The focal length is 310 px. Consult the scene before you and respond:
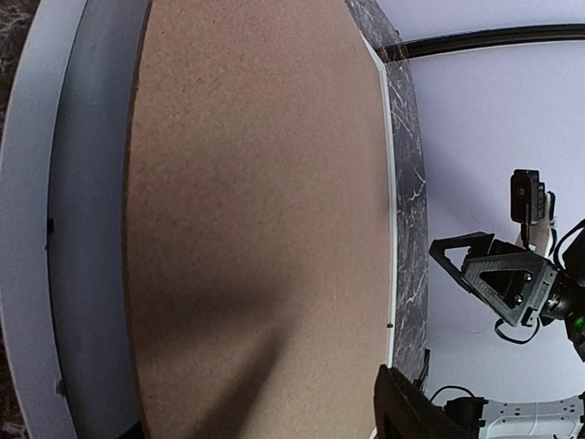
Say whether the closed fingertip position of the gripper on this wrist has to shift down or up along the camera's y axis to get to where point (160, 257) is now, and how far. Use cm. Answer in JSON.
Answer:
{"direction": "up", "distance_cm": 4.4}

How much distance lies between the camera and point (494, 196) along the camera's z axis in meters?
0.570

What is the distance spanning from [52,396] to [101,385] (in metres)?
0.020

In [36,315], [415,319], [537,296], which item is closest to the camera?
[36,315]

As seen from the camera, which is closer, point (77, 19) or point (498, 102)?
point (77, 19)

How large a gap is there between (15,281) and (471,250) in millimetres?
357

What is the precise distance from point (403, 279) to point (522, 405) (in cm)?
35.5

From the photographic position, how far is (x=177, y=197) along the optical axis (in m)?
0.084

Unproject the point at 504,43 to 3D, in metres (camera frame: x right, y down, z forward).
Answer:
(0.492, -0.396, 0.504)

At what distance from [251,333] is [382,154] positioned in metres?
0.279

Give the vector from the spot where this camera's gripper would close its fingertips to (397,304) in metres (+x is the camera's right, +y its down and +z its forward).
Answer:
(0.146, 0.056, 0.294)

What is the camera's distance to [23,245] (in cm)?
7.1

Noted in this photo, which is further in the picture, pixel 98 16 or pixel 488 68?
pixel 488 68

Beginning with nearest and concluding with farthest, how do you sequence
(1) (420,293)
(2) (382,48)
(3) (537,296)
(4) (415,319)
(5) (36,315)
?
(5) (36,315)
(3) (537,296)
(2) (382,48)
(4) (415,319)
(1) (420,293)

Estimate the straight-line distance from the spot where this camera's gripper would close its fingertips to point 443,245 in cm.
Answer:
25.8

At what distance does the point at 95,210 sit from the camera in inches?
3.64

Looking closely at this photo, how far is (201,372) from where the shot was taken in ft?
0.282

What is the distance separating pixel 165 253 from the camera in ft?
0.259

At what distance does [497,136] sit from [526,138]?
0.067 meters

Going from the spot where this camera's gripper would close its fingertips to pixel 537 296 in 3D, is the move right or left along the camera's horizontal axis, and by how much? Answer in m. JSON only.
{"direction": "right", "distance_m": 0.223}

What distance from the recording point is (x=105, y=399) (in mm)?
88

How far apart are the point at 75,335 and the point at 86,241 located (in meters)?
0.032

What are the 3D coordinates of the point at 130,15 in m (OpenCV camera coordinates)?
(-0.062, -0.083, 0.097)

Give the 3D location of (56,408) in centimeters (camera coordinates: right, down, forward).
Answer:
(-7.6, 6.2, 7.2)

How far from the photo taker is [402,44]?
53.2cm

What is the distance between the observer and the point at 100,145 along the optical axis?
93mm

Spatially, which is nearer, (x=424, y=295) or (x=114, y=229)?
(x=114, y=229)
